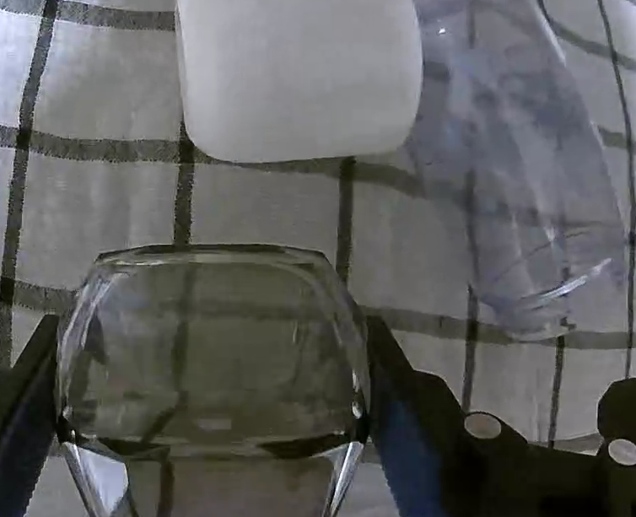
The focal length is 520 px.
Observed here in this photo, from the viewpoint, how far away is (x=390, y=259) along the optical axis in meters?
0.197

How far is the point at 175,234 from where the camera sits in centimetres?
17.2

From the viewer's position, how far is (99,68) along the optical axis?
16.4 cm

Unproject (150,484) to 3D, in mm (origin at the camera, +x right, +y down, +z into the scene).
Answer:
(-30, 44, 89)

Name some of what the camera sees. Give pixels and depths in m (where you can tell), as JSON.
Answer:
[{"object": "glass cup", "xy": [210, 379]}, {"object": "plastic cup", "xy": [299, 55], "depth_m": 0.128}, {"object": "bottle", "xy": [505, 143], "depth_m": 0.151}]

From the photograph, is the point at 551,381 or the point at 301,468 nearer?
the point at 301,468

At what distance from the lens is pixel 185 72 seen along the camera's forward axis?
12.9 centimetres

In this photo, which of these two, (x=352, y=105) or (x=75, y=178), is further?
(x=75, y=178)

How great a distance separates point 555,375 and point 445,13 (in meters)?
0.168

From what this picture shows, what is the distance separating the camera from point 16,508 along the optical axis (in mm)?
69

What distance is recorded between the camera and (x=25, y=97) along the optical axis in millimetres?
155

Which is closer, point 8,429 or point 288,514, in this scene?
point 8,429

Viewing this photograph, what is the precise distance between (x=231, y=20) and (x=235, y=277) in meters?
0.069

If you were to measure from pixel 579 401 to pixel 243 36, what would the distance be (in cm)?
22.5

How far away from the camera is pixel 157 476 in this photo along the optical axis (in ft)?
0.289

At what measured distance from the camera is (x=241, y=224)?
0.588 ft

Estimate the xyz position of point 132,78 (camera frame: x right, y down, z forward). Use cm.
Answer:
(-6.5, -6.4, 16.8)

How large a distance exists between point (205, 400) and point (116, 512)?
3.2cm
